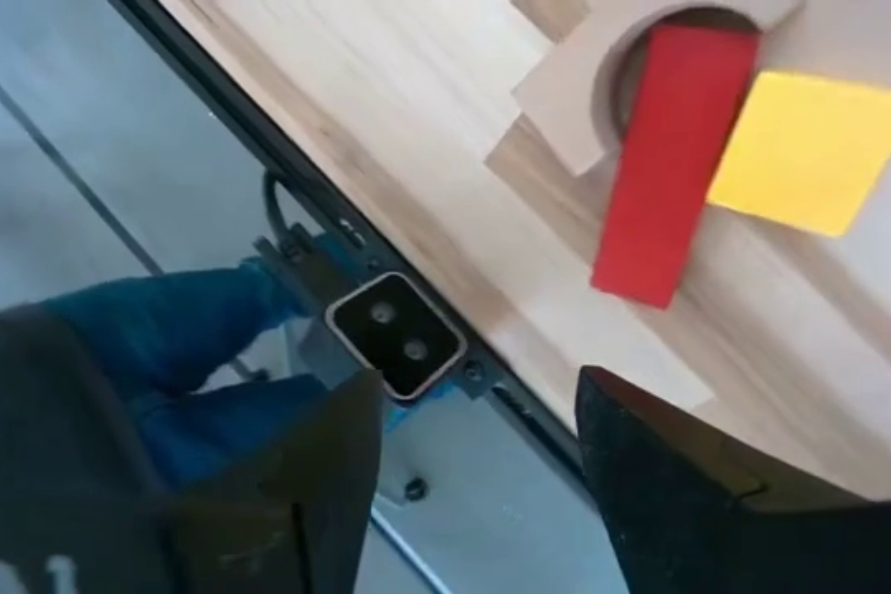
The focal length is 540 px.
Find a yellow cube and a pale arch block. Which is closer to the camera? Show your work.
Yellow cube: pixel (812, 150), depth ~ 11.3 cm
Pale arch block: pixel (573, 99), depth ~ 13.5 cm
Depths: 11.3 < 13.5
Closer: yellow cube
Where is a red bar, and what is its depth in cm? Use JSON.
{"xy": [672, 165], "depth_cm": 13.6}
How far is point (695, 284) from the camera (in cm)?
16.4
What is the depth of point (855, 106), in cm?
10.6
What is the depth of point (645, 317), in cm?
17.7
